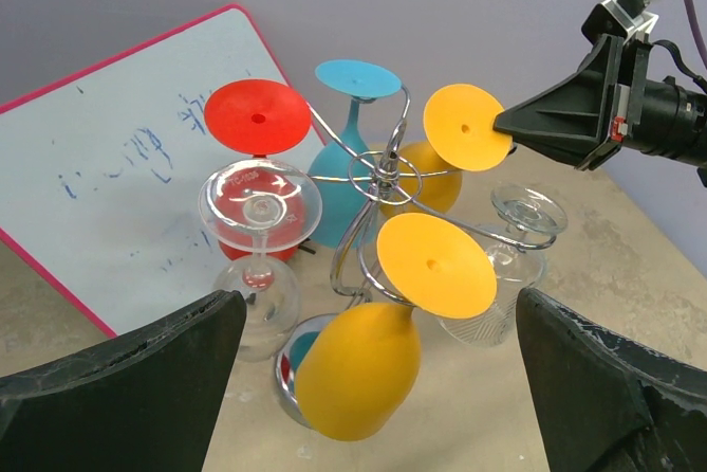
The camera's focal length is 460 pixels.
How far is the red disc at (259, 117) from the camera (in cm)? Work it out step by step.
True span ≈ 7.3 cm
Opposite edges: (205, 117), (311, 117)
Span in the image = 311 − 205 = 106 px
Distance = focal length × true span ÷ span in the image = 460 × 7.3 ÷ 106 = 31.7 cm
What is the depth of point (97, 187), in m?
0.444
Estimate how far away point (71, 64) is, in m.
0.614
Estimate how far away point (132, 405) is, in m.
0.086
